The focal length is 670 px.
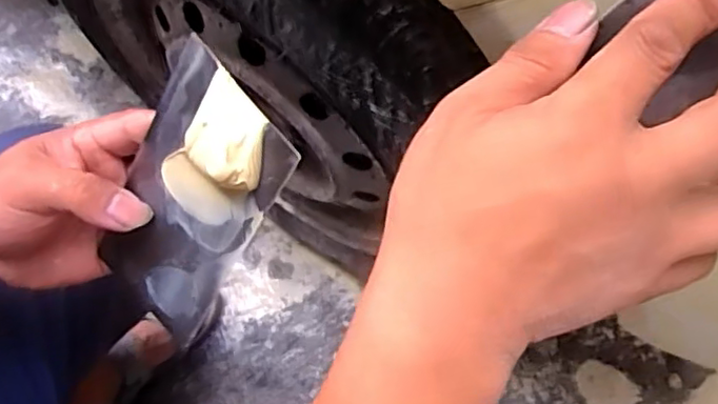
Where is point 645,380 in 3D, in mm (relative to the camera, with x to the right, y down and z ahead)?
(360, 224, 843)

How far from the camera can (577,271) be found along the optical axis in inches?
8.35

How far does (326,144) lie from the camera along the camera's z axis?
57.3 cm

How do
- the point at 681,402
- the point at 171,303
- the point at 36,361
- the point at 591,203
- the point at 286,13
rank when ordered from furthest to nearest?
the point at 681,402 > the point at 36,361 > the point at 286,13 > the point at 171,303 > the point at 591,203

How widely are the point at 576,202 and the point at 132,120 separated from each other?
216 millimetres

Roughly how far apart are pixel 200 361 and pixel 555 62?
738 mm

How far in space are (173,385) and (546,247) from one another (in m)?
0.749

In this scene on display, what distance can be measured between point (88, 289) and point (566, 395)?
1.896 feet

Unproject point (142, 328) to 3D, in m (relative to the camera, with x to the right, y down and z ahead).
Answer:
(-0.267, 0.157, 0.827)

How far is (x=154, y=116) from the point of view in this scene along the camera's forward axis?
320 mm

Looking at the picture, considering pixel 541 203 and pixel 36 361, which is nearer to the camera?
pixel 541 203

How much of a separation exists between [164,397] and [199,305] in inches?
22.89

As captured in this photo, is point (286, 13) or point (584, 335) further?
point (584, 335)

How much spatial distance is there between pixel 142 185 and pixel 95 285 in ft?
1.436

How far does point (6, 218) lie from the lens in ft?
1.027

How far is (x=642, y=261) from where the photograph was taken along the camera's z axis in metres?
0.214

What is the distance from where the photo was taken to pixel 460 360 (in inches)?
8.49

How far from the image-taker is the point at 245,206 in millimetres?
300

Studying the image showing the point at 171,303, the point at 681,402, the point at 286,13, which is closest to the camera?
the point at 171,303

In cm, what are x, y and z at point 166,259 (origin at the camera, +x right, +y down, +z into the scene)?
(-9.5, 2.8, 33.0)

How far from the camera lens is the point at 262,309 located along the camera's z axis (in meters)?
0.881

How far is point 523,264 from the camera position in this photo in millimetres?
208

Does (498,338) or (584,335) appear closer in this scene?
(498,338)
